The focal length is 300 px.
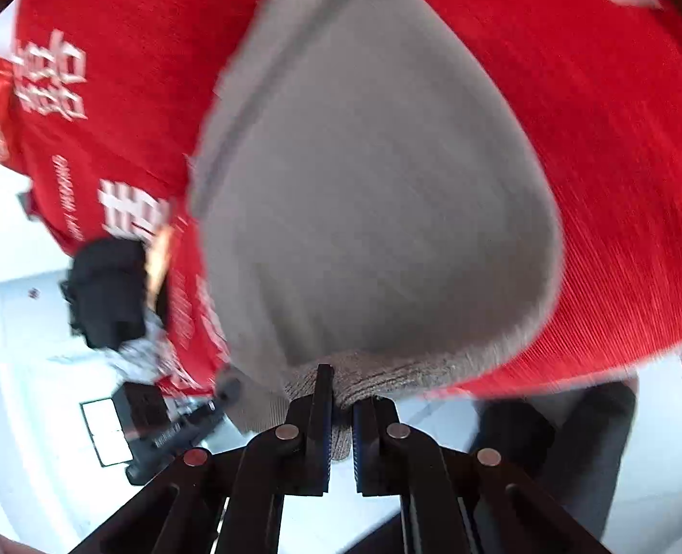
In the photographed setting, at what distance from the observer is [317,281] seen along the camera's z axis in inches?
7.53

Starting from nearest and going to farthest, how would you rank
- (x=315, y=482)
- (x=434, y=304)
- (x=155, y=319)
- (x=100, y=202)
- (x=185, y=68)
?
(x=315, y=482)
(x=434, y=304)
(x=185, y=68)
(x=100, y=202)
(x=155, y=319)

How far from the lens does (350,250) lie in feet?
0.553

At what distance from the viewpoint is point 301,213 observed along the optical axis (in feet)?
0.650

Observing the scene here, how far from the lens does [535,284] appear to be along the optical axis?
9.5cm

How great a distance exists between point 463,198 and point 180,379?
1257 millimetres

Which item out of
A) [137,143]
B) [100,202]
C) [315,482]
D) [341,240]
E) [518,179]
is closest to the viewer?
[315,482]

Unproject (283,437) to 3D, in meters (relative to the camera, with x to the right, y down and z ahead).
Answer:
(-0.017, 0.046, 0.075)

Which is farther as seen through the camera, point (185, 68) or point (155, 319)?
point (155, 319)

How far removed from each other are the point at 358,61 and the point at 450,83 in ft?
0.236

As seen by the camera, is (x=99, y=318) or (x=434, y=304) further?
(x=99, y=318)

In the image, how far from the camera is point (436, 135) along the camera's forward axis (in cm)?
11.9

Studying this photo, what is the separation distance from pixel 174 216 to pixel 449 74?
2.964ft

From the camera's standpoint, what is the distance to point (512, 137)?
9.2 centimetres

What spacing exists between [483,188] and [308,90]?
15.3 cm

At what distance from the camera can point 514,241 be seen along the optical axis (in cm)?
10.0

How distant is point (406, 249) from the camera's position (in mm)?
140

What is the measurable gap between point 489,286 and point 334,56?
0.179 meters

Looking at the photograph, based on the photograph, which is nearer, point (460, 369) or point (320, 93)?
point (460, 369)

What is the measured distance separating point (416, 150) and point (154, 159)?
0.665m

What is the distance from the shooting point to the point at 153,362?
971mm

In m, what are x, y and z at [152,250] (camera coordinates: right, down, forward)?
(-0.657, -0.103, 0.883)

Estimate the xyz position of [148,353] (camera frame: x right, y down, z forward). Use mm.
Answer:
(-749, 284, 950)
